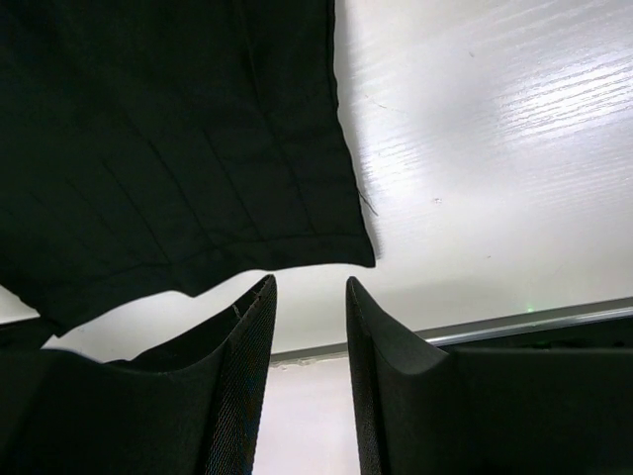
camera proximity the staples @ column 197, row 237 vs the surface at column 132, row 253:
not in this picture
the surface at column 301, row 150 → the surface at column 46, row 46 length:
6 inches
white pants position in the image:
not visible
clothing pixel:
column 178, row 148
